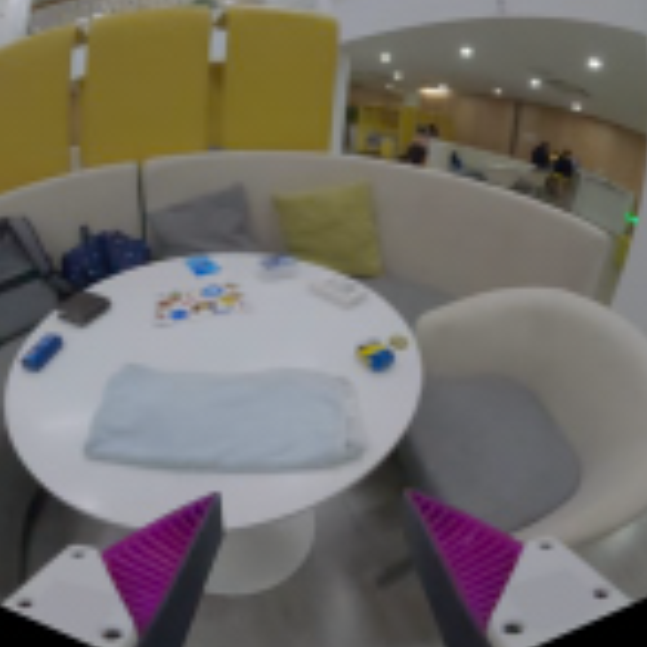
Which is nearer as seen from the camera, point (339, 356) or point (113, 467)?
point (113, 467)

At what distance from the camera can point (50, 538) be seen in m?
0.844

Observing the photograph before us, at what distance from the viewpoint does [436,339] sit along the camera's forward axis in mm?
956

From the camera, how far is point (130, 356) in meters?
0.644

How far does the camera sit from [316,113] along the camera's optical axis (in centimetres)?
172.7

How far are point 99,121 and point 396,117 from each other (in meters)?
8.036

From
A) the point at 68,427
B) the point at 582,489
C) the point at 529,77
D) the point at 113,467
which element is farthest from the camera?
the point at 529,77

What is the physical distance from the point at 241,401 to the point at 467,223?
1209 millimetres

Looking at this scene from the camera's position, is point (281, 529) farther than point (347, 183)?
No

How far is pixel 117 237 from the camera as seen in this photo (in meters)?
1.352

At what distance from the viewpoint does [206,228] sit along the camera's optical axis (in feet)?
4.780

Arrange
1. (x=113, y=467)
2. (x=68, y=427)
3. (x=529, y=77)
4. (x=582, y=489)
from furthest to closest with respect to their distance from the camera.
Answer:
(x=529, y=77), (x=582, y=489), (x=68, y=427), (x=113, y=467)

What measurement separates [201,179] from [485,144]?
364.50 inches

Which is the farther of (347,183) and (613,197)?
(613,197)

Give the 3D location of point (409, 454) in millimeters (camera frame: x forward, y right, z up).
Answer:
(790, 188, -279)

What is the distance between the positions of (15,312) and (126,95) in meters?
0.998

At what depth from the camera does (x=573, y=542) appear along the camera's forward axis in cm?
44.0

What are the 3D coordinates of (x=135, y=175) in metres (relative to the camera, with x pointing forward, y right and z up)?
(1.414, -0.785, 0.642)

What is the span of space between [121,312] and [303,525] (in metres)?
0.802

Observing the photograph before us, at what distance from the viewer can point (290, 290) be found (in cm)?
89.8

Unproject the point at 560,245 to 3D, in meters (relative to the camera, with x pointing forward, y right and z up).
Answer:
(1.188, 0.851, 0.295)

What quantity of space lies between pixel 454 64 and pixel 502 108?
2.987 meters

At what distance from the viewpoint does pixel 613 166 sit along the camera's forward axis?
589.9cm
